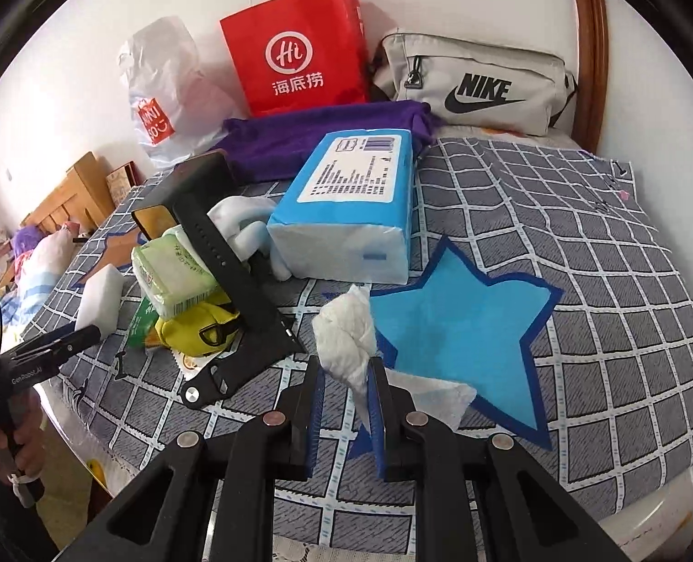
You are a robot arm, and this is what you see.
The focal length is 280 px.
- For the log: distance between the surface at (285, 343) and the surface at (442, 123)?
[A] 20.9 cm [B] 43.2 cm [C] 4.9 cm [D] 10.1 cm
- B
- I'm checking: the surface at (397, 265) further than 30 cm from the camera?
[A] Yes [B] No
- B
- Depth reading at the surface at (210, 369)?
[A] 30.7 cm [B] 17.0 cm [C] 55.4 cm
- B
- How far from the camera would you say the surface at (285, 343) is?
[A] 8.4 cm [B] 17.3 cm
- B
